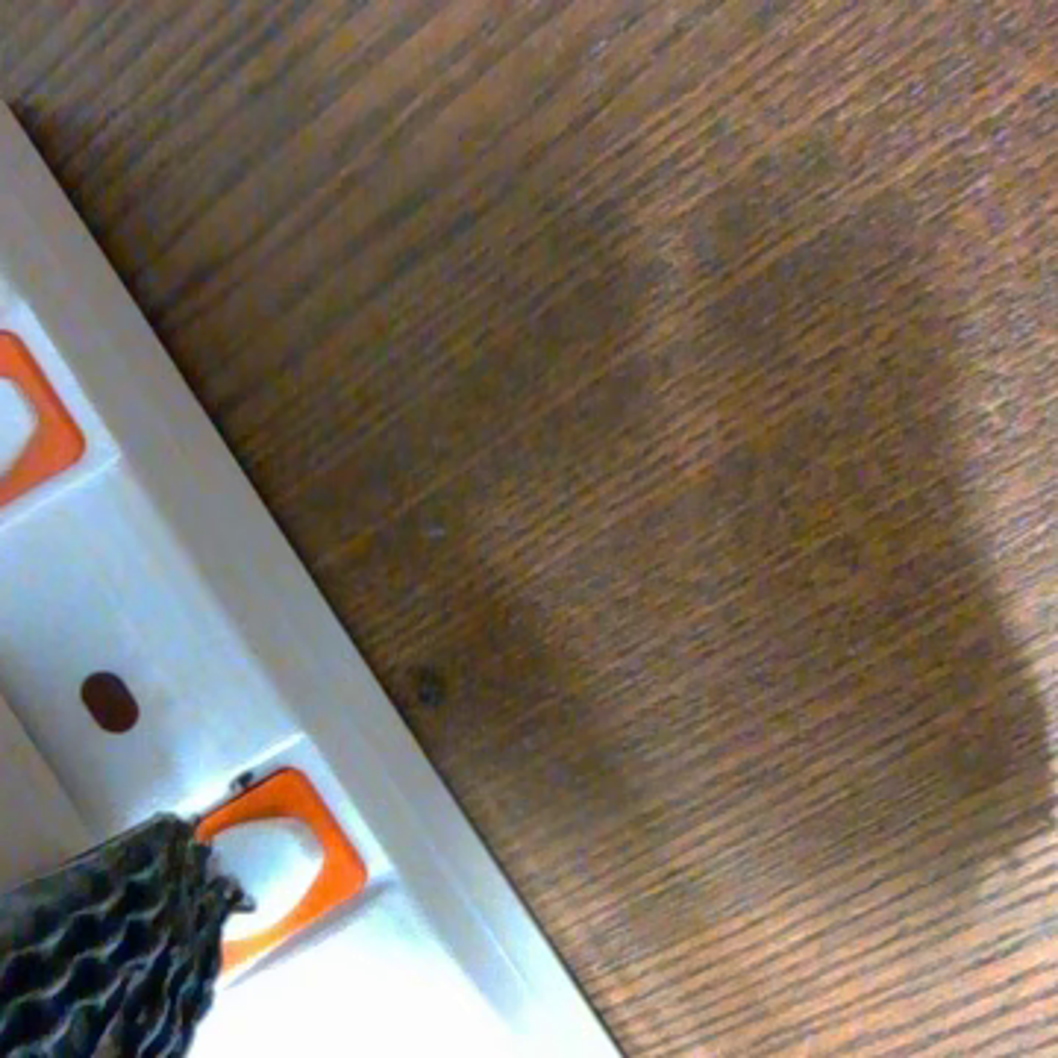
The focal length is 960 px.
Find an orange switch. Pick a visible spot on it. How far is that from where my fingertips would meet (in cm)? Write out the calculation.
Where the fingertips would meet: pixel (660, 876), depth ≈ 9.5 cm
Orange switch: pixel (274, 833), depth ≈ 10.1 cm
Forward = object depth − fingertip depth = 10.1 − 9.5 = 0.6 cm
Right of the fingertips ≈ -4.1 cm
Down from the fingertips ≈ -0.2 cm
Distance = √(forward² + right² + down²) = √(0.6² + (-4.1)² + (-0.2)²) = 4.1 cm
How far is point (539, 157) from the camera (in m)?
0.11
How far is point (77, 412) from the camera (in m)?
0.10
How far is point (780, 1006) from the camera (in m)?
0.12
